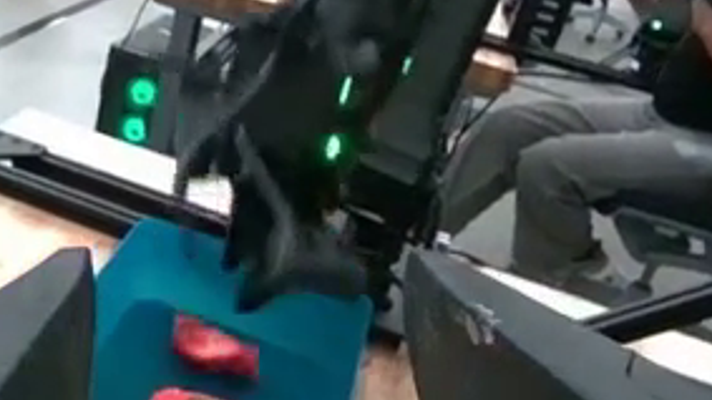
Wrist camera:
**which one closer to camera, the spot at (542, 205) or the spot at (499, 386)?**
the spot at (499, 386)

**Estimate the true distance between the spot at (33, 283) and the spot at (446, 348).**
1.9 in

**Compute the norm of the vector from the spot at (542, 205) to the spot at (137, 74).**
43.5 in

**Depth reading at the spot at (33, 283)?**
3.4 in

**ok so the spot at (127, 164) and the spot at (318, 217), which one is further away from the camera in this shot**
the spot at (127, 164)

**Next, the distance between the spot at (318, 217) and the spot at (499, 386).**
15.7 in

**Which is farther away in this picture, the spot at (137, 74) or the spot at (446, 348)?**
the spot at (137, 74)

